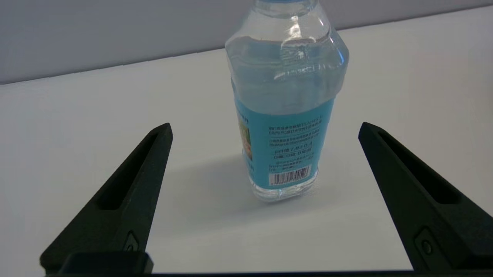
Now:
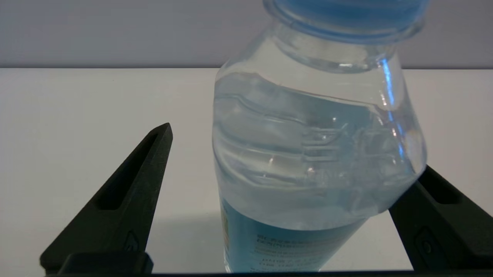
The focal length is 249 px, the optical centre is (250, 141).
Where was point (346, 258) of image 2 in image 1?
[331, 171]
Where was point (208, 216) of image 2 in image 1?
[224, 159]
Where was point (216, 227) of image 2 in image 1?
[231, 165]
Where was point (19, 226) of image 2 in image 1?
[89, 186]
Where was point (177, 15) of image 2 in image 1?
[170, 10]
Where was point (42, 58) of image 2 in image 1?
[65, 66]
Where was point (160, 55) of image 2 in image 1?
[161, 47]
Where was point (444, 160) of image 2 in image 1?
[408, 92]
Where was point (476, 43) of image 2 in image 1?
out of view
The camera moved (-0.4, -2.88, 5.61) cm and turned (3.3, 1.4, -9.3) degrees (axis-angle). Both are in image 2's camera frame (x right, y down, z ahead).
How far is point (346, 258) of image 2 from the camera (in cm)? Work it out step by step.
In image 1: (331, 171)
Lens distortion: small
Corrected for the turn = (331, 171) rotated by (-3.3, -1.4, 9.3) degrees = (318, 198)
Parallax in y = 198 − 258 = -60 px
Pixels from centre = 198 − 141 = 57 px
Depth = (focal length × move down − pixels from centre × move ahead) / parallax = (249 × (-2.88) − 57 × 5.61) / (-60) = (-717.12 − 319.77) / (-60) = -1036.89 / (-60) = 17.3 cm
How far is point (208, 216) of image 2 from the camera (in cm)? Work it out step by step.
In image 1: (224, 159)
Lens distortion: small
Corrected for the turn = (224, 159) rotated by (-3.3, -1.4, 9.3) degrees = (214, 169)
Parallax in y = 169 − 216 = -47 px
Pixels from centre = 169 − 141 = 28 px
Depth = (focal length × move down − pixels from centre × move ahead) / parallax = (249 × (-2.88) − 28 × 5.61) / (-47) = (-717.12 − 157.08) / (-47) = -874.2 / (-47) = 18.6 cm
